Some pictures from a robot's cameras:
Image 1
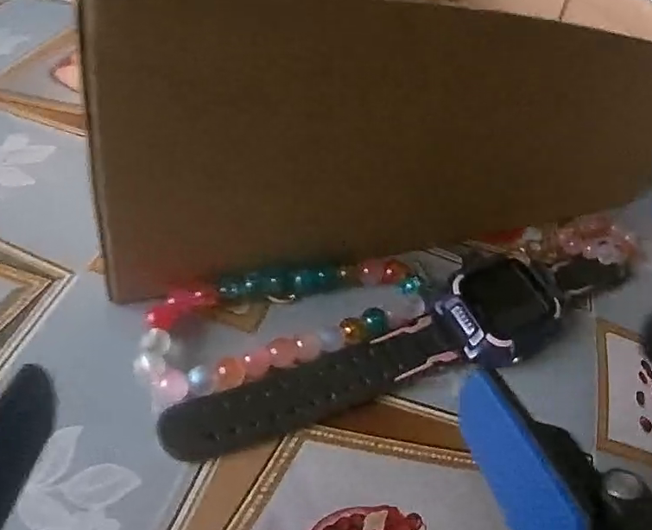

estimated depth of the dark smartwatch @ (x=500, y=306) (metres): 0.20
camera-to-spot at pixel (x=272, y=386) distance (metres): 0.17
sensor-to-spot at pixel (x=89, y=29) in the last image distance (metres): 0.10
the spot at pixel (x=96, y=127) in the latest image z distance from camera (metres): 0.12
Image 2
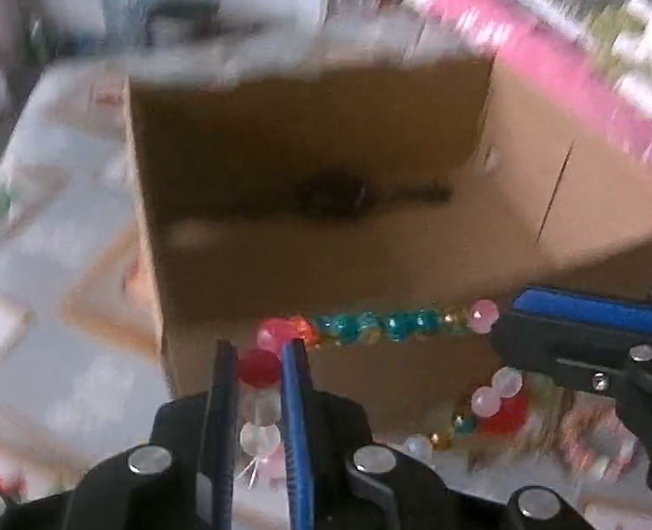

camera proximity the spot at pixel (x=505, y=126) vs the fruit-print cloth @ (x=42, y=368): fruit-print cloth @ (x=42, y=368)
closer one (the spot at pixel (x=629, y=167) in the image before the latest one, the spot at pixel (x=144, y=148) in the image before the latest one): spot at pixel (x=144, y=148) in the image before the latest one
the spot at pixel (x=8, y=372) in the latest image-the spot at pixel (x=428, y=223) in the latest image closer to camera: spot at pixel (x=8, y=372) in the latest image
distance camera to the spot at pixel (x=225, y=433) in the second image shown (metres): 0.09
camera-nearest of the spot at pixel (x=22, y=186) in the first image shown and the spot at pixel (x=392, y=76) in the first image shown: spot at pixel (x=392, y=76) in the first image shown
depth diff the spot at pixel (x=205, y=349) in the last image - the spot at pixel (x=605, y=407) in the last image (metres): -0.11
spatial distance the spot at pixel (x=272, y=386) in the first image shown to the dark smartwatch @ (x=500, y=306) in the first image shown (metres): 0.09
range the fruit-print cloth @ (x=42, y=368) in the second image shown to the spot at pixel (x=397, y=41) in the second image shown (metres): 0.61
